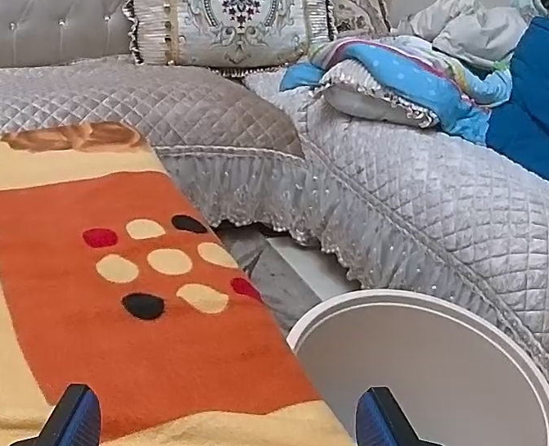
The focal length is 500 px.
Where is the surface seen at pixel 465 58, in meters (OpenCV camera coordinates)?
(0.524, -0.455, 1.262)

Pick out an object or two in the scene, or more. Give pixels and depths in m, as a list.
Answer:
- quilted grey sofa [439, 200]: 0.921 m

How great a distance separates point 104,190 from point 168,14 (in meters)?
1.169

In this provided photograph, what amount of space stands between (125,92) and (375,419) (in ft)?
3.928

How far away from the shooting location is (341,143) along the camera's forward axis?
121.6 cm

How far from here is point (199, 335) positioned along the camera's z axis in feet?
1.015

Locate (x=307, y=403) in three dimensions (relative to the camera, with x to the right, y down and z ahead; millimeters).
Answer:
(20, 103, 275)

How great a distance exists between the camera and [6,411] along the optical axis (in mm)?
230

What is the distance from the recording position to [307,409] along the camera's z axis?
0.270 m

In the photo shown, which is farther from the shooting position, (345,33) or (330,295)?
(345,33)

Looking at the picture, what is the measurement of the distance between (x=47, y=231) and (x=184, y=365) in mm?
193

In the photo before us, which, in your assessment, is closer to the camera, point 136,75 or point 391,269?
point 391,269

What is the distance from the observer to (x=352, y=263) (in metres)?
1.158

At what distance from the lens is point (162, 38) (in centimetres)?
147.7

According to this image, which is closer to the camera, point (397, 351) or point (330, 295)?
point (397, 351)

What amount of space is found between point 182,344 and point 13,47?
148.1 cm

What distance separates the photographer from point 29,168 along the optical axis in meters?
0.501

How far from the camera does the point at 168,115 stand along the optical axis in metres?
1.175
